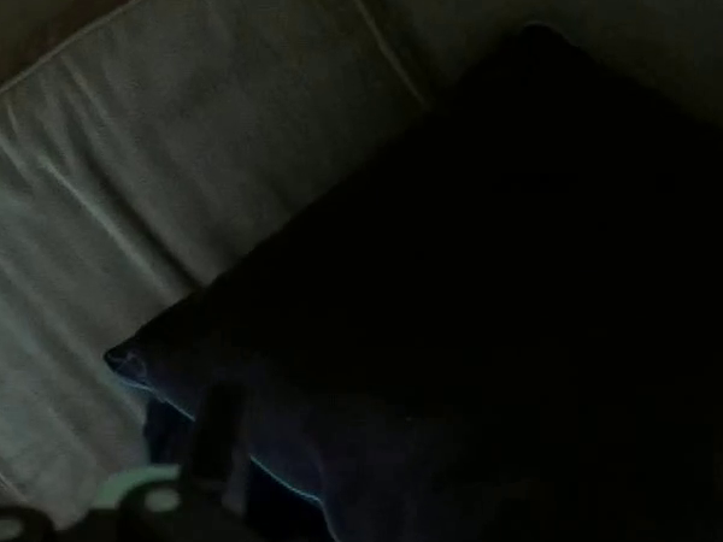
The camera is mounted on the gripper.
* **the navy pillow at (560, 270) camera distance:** 53.1 centimetres
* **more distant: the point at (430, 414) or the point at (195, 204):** the point at (195, 204)
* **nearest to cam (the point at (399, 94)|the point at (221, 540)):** the point at (221, 540)
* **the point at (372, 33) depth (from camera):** 71.7 centimetres
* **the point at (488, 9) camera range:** 70.5 centimetres
